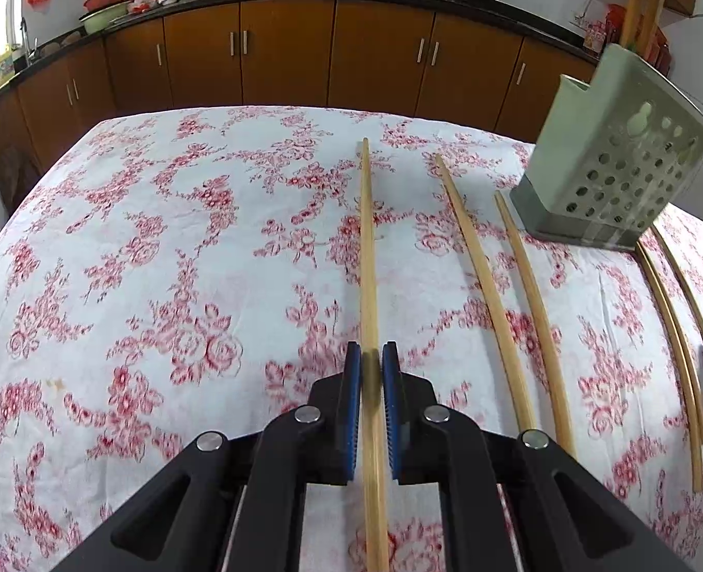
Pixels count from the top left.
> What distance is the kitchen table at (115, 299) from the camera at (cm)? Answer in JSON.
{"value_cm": 12.9}
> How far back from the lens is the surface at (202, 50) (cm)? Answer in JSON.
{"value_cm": 91.3}
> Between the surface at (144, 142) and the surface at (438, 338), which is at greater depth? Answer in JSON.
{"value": "surface at (144, 142)"}
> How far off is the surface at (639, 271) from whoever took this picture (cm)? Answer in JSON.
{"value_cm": 17.7}
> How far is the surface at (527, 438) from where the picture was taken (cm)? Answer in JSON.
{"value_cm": 6.3}
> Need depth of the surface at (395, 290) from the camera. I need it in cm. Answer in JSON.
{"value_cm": 14.8}
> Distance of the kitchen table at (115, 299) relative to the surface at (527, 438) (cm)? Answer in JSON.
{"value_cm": 17.8}
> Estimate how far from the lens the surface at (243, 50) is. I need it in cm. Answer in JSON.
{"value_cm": 93.5}
